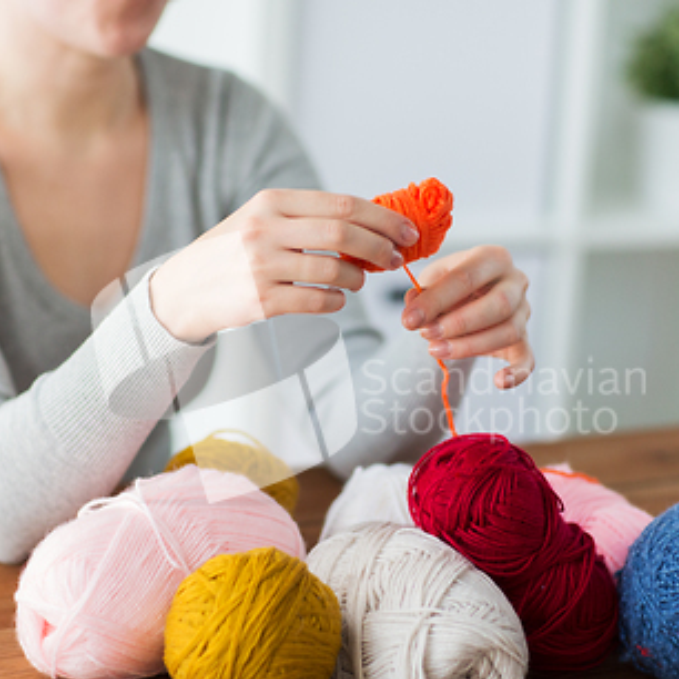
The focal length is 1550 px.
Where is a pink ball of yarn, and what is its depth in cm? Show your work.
Location: (136, 571)
Edge pixels: (23, 651), (254, 484)
Apparent span = √((254 − 23)² + (651 − 484)²) = 285 px
Physical span ≈ 14.9 cm
Distance from the camera = focal length × physical span / apparent span = 1550 × 14.9 / 285 = 81.0 cm
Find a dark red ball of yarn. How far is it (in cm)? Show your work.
Location: (520, 544)
Edge pixels: (440, 444), (604, 655)
Apparent span = √((604 − 440)² + (655 − 444)²) = 267 px
Physical span ≈ 14.1 cm
Distance from the camera = focal length × physical span / apparent span = 1550 × 14.1 / 267 = 81.9 cm
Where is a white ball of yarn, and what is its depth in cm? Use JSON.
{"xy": [420, 631], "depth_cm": 77.7}
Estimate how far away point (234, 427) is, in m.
0.92
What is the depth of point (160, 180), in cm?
115.7
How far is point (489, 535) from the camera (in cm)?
81.0
